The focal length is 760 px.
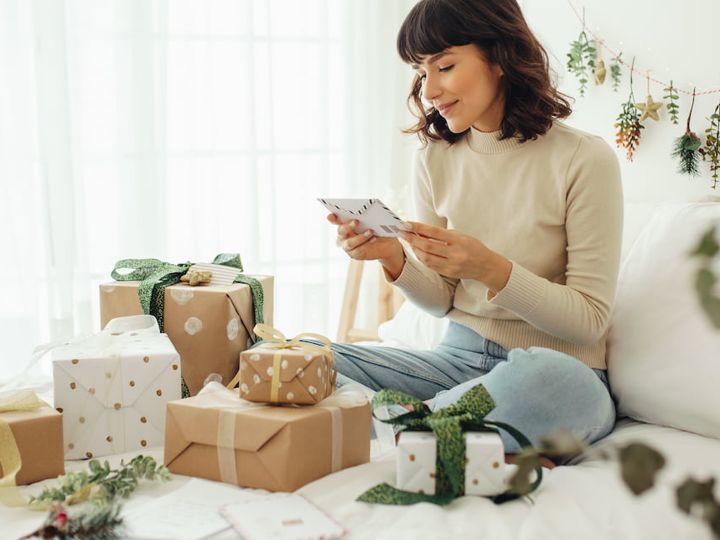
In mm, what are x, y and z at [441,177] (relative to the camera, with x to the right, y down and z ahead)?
(179, -204, 1667)

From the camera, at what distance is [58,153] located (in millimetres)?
2457

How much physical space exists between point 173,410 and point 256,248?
167cm

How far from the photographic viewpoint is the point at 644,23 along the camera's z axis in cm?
177

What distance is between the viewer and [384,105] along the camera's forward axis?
9.61 feet

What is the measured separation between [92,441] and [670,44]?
4.77 feet

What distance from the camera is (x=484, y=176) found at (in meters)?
1.57

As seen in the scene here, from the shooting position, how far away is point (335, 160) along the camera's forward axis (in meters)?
2.91

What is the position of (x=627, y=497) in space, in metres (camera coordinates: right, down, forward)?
(0.34, 0.29, 0.98)

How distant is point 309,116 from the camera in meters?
2.83

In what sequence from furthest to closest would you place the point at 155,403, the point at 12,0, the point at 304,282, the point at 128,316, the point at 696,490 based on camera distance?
the point at 304,282
the point at 12,0
the point at 128,316
the point at 155,403
the point at 696,490

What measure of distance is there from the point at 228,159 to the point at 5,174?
2.40 ft

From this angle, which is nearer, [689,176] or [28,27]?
[689,176]

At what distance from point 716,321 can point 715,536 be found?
142mm

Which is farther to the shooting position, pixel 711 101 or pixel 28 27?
pixel 28 27

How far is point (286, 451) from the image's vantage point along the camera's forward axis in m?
1.05

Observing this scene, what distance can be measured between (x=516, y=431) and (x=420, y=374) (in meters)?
0.40

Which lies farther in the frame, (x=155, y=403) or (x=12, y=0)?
(x=12, y=0)

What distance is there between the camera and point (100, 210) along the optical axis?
2585mm

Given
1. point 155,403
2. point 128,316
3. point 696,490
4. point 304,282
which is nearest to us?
point 696,490

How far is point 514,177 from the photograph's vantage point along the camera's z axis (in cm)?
151

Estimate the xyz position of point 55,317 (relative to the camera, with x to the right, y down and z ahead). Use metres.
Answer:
(-1.00, 0.16, 2.52)

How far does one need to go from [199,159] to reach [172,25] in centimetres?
46
